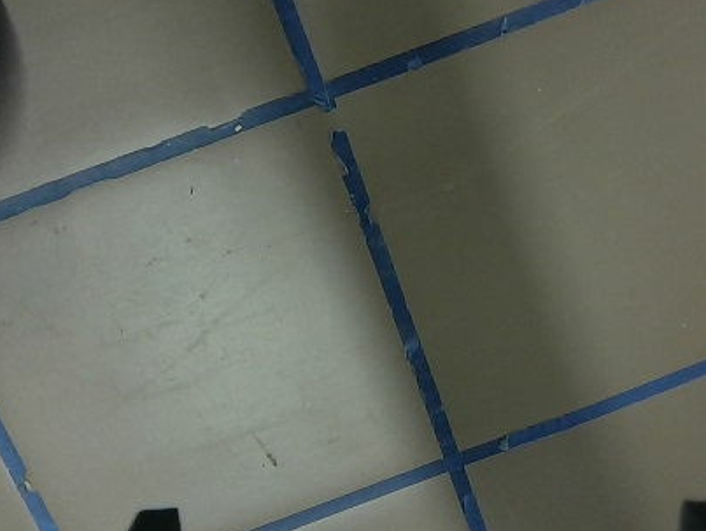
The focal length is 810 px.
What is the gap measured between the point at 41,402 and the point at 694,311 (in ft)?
1.281

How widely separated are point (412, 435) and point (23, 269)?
0.805 feet

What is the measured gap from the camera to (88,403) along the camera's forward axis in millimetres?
474

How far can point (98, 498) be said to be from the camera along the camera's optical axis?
492mm

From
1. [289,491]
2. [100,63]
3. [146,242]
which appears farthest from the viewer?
[289,491]

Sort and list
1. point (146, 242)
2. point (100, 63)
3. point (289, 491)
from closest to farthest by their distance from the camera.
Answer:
point (100, 63) < point (146, 242) < point (289, 491)

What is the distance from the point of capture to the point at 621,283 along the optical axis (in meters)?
0.484

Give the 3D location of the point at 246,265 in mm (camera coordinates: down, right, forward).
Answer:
(0, -60, 460)

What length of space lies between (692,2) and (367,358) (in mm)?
271

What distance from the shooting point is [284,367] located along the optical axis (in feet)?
1.573

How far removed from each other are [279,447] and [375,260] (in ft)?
0.424

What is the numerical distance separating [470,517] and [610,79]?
0.282 m

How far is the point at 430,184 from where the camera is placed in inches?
17.98

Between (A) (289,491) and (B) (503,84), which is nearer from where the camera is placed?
(B) (503,84)

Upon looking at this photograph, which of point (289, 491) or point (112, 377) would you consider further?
point (289, 491)

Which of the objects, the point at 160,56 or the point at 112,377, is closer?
the point at 160,56

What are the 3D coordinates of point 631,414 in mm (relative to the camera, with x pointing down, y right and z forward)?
(93, 174, 510)

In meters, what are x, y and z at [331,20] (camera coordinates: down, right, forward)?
(-0.130, -0.011, 0.426)

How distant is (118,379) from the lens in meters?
0.472

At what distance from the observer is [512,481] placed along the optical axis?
0.516m

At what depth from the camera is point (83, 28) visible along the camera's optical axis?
41.6cm

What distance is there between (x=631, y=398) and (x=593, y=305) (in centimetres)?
6.9

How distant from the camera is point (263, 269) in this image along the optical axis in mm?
461
